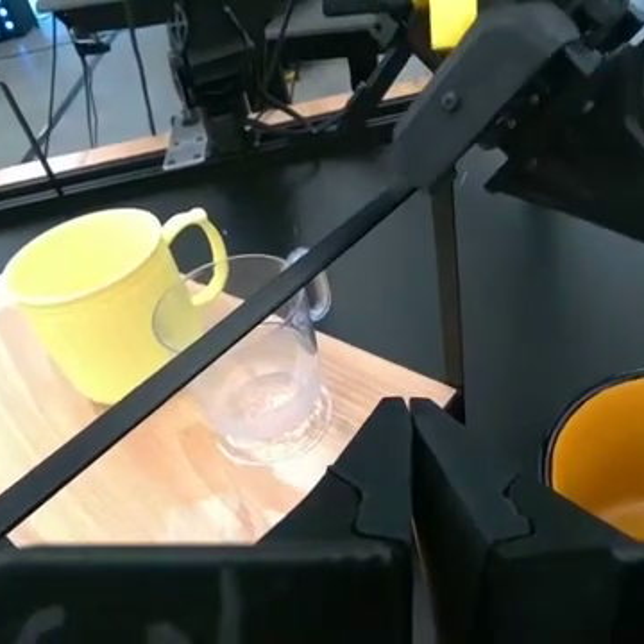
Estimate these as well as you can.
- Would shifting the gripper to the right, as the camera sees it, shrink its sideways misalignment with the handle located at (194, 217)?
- no
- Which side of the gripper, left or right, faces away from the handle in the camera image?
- right
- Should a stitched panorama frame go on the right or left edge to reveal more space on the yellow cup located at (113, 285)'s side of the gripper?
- left
